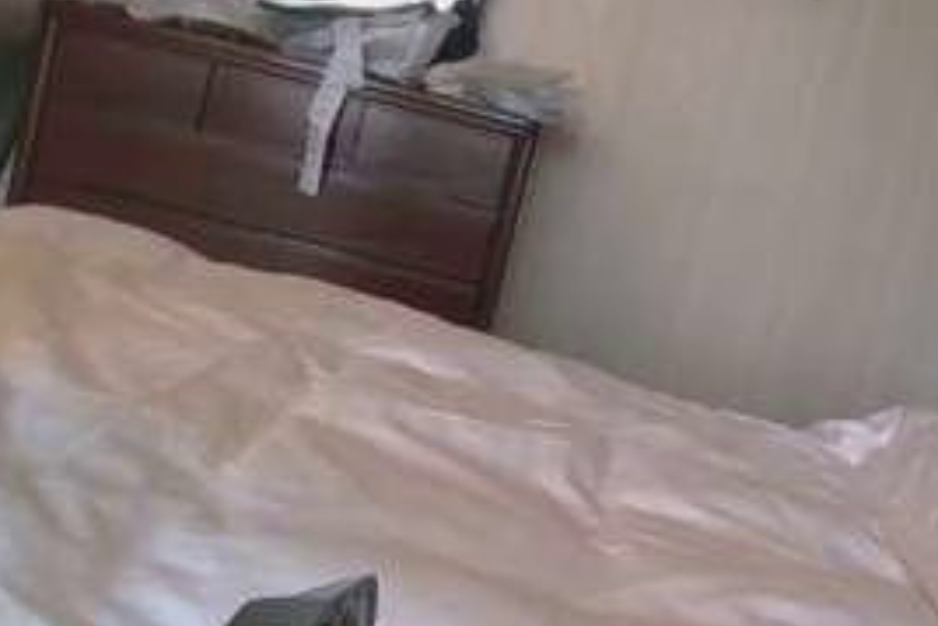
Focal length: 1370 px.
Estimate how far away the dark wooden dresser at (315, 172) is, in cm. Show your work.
Actual span ≈ 115.0 cm
Edge pixels: (31, 97), (512, 224)
Apparent span = √((512 - 31)² + (224 - 97)²) = 497 px
Depth = focal length · actual span / apparent span = 1370 · 115.0 / 497 = 317.0 cm
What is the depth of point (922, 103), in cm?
373.2
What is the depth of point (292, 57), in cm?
317.1
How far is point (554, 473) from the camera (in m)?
1.22
